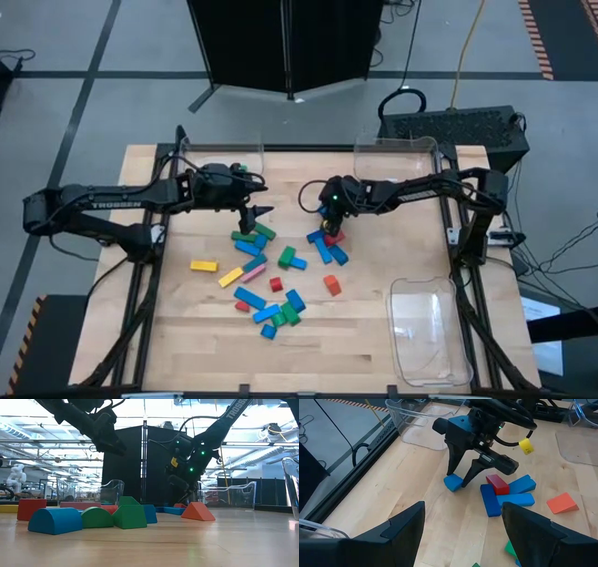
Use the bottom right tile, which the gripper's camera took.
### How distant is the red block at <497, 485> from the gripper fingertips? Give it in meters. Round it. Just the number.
0.23

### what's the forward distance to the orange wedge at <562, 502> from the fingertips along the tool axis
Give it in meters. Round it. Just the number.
0.17

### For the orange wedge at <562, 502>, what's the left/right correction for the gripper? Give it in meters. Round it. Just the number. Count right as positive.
0.21

